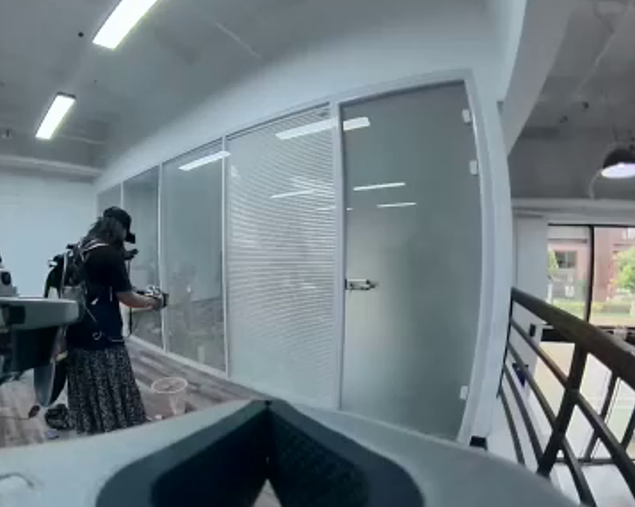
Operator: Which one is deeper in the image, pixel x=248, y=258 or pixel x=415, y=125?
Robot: Pixel x=248, y=258
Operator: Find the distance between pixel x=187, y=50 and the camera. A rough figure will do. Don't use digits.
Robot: Two hundred twenty-nine centimetres
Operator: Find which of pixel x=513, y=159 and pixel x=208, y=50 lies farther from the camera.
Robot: Pixel x=208, y=50
